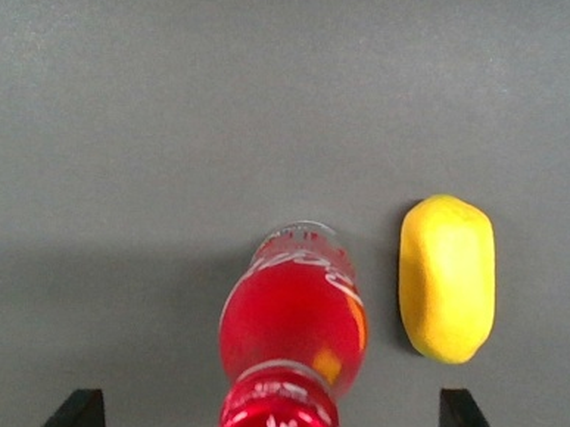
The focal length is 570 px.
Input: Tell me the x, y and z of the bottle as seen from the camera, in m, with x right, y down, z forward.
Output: (-0.003, 0.035, 0.167)
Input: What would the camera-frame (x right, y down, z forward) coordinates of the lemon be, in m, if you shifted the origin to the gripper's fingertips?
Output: (0.076, -0.038, 0.104)
